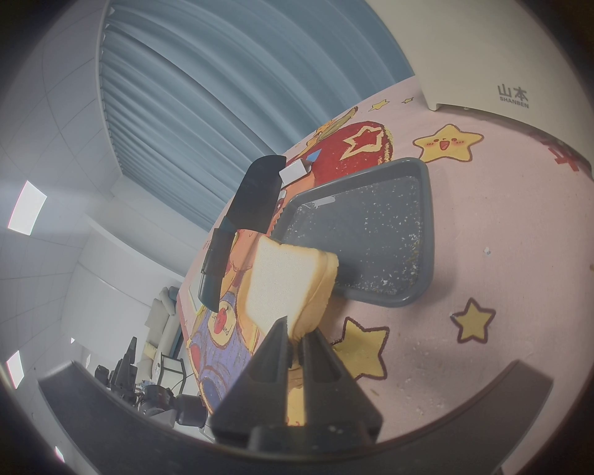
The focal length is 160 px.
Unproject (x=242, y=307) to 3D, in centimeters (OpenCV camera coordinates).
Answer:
(-6.5, 8.4, 17.6)

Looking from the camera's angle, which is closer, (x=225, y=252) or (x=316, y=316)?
(x=316, y=316)

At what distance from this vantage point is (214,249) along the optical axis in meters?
0.193

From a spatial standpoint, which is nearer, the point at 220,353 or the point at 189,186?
the point at 220,353

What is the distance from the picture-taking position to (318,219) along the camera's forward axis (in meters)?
0.158

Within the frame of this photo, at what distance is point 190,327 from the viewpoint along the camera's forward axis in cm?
27.8

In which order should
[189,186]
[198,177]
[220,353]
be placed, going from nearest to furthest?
[220,353], [198,177], [189,186]

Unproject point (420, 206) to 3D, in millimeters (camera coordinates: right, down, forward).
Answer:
(76, -19, 83)

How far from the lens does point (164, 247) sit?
9.463ft

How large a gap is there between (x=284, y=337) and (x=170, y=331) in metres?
3.913

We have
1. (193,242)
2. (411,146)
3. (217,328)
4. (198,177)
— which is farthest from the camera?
(193,242)

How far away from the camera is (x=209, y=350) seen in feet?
0.577

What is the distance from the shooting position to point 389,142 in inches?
5.84

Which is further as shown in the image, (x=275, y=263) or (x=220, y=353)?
(x=220, y=353)

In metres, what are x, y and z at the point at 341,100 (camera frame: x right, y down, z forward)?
(0.228, -0.695, 0.647)

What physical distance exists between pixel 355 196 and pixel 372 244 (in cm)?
5.6

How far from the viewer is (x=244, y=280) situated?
21.0 centimetres

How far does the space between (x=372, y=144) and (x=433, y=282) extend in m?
0.174

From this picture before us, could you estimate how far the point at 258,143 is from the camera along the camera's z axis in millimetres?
1022

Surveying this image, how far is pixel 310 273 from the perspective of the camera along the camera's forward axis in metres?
0.081

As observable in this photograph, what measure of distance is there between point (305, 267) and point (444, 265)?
0.075 metres

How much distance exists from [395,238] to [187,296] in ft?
1.865
